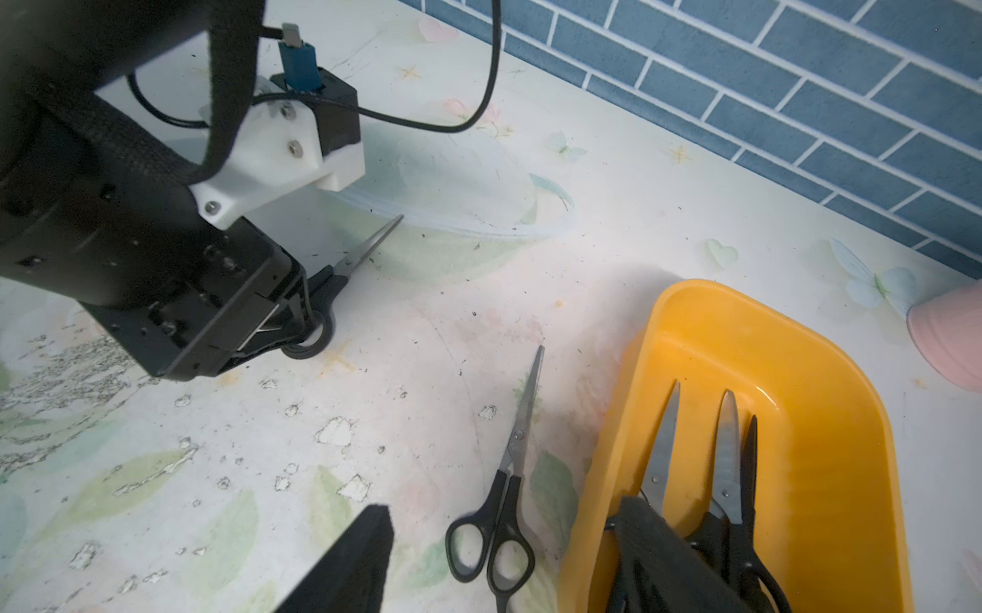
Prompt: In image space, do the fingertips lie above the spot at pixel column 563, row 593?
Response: yes

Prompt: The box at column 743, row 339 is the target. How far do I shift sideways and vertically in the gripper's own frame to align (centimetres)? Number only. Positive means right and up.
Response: 19.2, -4.8

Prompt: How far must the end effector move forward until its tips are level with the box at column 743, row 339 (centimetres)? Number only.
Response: 17.3

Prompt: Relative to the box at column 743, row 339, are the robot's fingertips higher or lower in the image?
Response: lower

